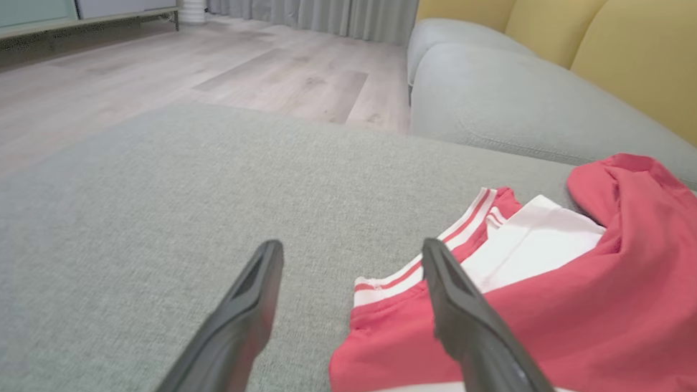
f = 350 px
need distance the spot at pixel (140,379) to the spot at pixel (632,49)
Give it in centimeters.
around 145.2 centimeters
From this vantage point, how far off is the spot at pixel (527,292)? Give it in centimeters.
around 16.8 centimeters
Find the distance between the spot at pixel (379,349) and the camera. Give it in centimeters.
around 15.3 centimeters
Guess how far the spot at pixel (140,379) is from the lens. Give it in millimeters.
around 150 millimeters
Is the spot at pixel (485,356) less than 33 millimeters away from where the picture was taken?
no
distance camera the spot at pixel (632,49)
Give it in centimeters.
around 107.9 centimeters
